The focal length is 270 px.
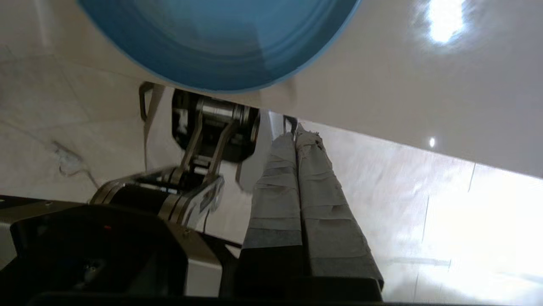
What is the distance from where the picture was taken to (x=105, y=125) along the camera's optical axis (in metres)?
1.393

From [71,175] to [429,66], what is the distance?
6.393 ft

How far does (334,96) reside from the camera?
0.217 meters

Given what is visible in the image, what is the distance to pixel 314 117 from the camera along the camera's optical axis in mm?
227

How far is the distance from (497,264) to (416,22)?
2.000 metres

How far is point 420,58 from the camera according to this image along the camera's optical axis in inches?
7.72

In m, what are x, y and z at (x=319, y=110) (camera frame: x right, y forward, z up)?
(0.038, 0.224, 0.036)

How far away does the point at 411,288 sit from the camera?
5.893ft

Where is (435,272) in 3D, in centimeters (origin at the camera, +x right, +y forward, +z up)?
(100.8, 168.7, -73.3)

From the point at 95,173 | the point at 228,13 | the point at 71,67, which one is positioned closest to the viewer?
the point at 228,13

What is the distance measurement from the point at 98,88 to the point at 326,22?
142.0 centimetres

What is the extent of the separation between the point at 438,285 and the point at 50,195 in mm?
2557

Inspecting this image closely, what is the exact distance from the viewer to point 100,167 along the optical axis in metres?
1.552

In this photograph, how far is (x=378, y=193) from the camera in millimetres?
1396

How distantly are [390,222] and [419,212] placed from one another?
0.509 feet

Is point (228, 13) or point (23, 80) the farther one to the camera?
point (23, 80)

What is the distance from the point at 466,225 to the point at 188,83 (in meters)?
1.722

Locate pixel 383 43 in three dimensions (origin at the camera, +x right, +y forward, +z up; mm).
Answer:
(78, 192, 79)

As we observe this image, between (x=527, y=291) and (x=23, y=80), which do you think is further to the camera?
(x=527, y=291)

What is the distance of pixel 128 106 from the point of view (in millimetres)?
1315

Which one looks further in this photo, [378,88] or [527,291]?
[527,291]

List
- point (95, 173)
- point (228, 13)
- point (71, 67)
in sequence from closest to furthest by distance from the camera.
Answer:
point (228, 13)
point (71, 67)
point (95, 173)

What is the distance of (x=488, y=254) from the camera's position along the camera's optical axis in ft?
5.102
